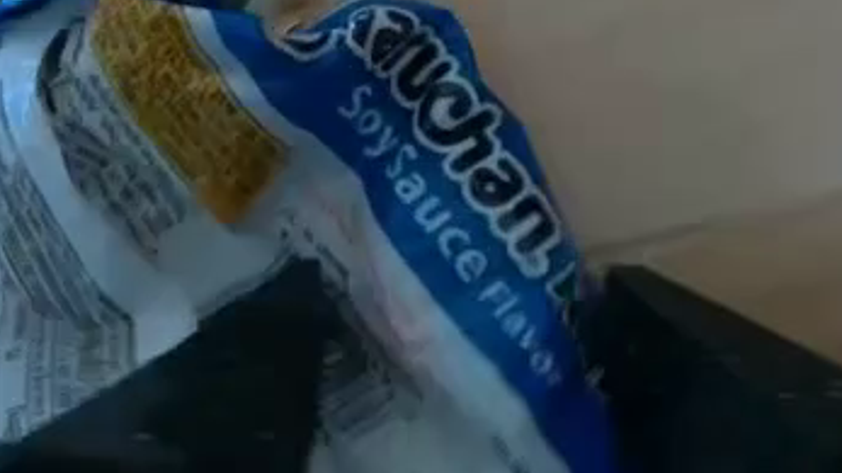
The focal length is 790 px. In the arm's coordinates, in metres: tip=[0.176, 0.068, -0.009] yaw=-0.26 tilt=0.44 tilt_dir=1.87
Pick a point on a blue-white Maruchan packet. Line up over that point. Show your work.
Blue-white Maruchan packet: at (343, 280)
Spot straight below the gripper: (468, 299)
Error right in the picture: about -0.012 m
Error up in the picture: about 0.004 m
Picture right, in the arm's axes = (cos(yaw), sin(yaw)) = (cos(-0.26), sin(-0.26)) = (0.966, -0.257)
Picture up, in the arm's axes = (-sin(yaw), cos(yaw)) = (0.257, 0.966)
Move = error right * picture right + error up * picture up = -0.012 * (0.966, -0.257) + 0.004 * (0.257, 0.966) = (-0.011, 0.007) m
Goal = tip + move = (0.176, 0.068) + (-0.011, 0.007) = (0.165, 0.075) m
Distance to move = sqrt((-0.011)^2 + 0.007^2) = 0.013 m
Lined up before the move (within 0.02 m)? 0.013 < 0.02, so yes
